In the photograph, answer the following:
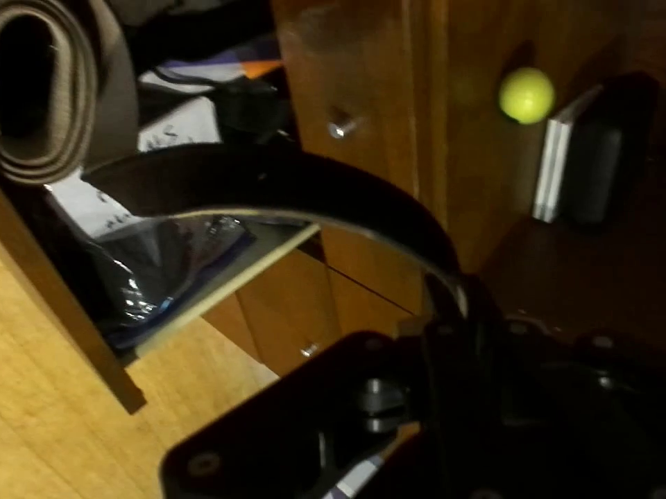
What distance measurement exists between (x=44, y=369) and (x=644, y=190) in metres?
1.523

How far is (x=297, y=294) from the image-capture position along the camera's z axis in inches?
23.75

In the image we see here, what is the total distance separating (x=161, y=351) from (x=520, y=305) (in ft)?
4.857

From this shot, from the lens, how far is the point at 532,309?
432 millimetres

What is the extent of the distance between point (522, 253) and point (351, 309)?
0.591 feet

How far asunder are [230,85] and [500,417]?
1.196 feet

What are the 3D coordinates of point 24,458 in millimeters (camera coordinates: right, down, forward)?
(-892, 608, 1524)

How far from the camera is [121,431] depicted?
172.9 cm

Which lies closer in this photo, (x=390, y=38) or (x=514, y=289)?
(x=390, y=38)

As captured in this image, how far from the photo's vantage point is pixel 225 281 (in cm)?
47.1

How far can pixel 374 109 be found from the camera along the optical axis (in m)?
0.346

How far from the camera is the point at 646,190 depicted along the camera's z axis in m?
0.530

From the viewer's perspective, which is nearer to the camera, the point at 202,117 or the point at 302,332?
the point at 202,117

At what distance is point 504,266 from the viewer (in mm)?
472

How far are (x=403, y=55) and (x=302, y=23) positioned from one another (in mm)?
89

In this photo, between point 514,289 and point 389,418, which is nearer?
point 389,418

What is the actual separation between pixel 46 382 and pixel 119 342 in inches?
50.86

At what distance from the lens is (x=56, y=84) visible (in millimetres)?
315

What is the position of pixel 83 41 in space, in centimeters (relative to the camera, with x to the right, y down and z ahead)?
(-14.5, -12.2, 30.7)

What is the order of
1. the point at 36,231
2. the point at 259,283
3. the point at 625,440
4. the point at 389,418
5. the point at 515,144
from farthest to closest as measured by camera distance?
1. the point at 259,283
2. the point at 515,144
3. the point at 36,231
4. the point at 389,418
5. the point at 625,440

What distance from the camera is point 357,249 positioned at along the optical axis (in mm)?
459

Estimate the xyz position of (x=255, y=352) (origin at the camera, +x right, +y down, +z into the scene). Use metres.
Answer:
(-0.129, 0.173, 0.858)

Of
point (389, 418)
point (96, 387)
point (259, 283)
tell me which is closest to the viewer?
point (389, 418)
